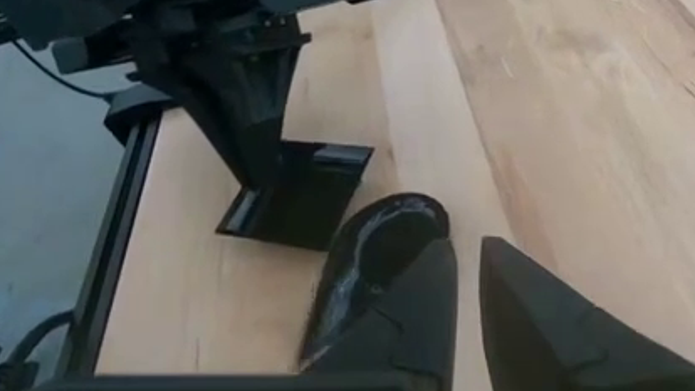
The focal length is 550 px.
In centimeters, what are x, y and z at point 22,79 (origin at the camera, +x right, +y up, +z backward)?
(-123.2, 44.8, -223.6)

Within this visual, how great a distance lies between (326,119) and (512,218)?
132mm

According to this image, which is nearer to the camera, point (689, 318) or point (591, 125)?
point (689, 318)

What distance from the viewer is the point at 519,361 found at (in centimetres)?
8.0

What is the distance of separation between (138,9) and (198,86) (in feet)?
0.140

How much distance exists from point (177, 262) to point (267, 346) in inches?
3.01

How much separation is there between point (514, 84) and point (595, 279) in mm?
127

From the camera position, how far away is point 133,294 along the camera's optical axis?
0.284 m

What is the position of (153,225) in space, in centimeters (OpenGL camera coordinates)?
(-10.3, -1.6, -31.2)

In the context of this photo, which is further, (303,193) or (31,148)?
(31,148)

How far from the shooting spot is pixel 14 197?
173.4cm

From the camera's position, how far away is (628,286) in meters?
0.202

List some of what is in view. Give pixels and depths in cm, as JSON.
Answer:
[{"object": "teardrop plate", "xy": [380, 257], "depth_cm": 23.5}, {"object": "square plate", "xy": [311, 205], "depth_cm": 26.9}]

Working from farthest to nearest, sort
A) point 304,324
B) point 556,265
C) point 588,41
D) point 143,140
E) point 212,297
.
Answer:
point 143,140 > point 588,41 > point 212,297 > point 304,324 > point 556,265

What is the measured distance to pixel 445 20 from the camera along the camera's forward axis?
0.350 metres

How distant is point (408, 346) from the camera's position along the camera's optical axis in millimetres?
64

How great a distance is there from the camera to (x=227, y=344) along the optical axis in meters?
0.247

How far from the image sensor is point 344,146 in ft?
0.940
